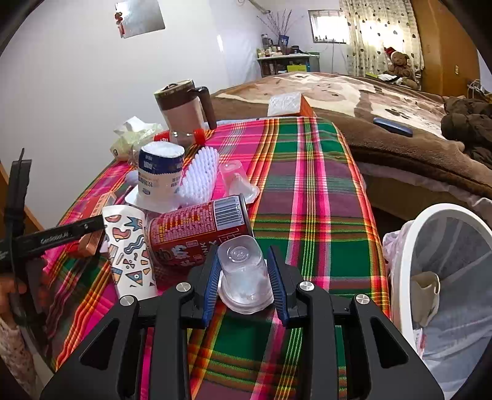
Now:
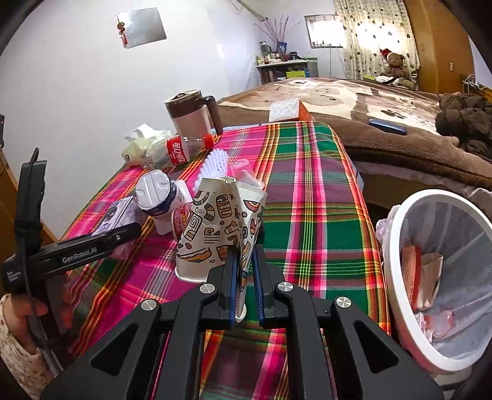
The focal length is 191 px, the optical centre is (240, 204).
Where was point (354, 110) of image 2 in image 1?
[357, 107]
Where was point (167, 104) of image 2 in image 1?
[156, 95]
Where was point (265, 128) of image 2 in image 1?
[263, 123]
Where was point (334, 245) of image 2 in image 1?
[338, 271]
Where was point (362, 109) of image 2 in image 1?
[366, 106]
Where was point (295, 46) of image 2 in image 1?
[297, 40]
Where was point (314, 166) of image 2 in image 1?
[317, 170]
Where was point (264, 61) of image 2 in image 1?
[265, 54]
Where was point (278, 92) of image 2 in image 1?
[278, 85]
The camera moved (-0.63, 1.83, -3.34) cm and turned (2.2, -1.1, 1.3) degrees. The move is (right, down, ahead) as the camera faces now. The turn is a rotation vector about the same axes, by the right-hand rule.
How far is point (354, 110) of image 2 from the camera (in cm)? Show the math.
Match in image 1: (357, 107)
Lens distortion: too large to triangulate
Estimated depth ≈ 60.9 cm
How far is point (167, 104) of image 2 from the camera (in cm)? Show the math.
Match in image 1: (156, 95)
Lens distortion: too large to triangulate
Estimated depth ≈ 35.0 cm
